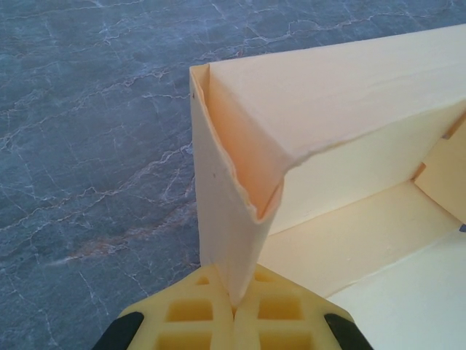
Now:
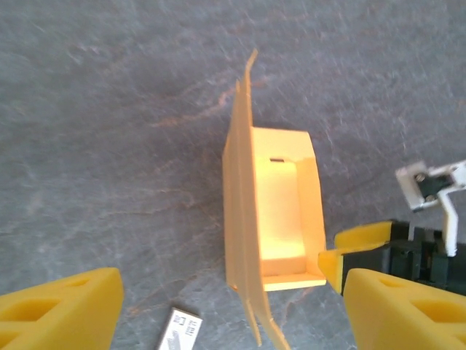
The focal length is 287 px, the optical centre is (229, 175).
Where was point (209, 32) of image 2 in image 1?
[188, 63]
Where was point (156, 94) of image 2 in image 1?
[74, 190]
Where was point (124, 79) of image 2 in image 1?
[10, 167]
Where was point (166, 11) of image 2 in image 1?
[112, 41]
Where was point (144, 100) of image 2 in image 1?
[47, 207]
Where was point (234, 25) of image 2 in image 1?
[232, 48]
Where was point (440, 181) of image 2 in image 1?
moved
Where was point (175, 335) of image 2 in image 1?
out of view
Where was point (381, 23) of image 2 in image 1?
out of view
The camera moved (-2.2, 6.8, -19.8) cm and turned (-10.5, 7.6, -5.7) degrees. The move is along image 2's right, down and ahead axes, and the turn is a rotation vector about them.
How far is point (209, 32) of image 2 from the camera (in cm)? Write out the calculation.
In image 1: (188, 63)
Lens distortion: small
Corrected for the turn = (188, 63) rotated by (10.5, -7.6, 5.7) degrees = (158, -14)
Shift in x = 158 - 209 = -51 px
Pixels from centre = 158 - 229 = -71 px
Depth = (focal length × move right - pixels from centre × move ahead) / shift = (287 × (-2.2) - (-71) × (-19.8)) / (-51) = (-631.4 - 1405.8) / (-51) = -2037.2 / (-51) = 39.9 cm
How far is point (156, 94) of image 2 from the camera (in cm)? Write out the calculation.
In image 1: (74, 190)
Lens distortion: small
Corrected for the turn = (74, 190) rotated by (10.5, -7.6, 5.7) degrees = (20, 117)
Shift in x = 20 - 156 = -136 px
Pixels from centre = 20 - 229 = -209 px
Depth = (focal length × move right - pixels from centre × move ahead) / shift = (287 × (-2.2) - (-209) × (-19.8)) / (-136) = (-631.4 - 4138.2) / (-136) = -4769.6 / (-136) = 35.1 cm
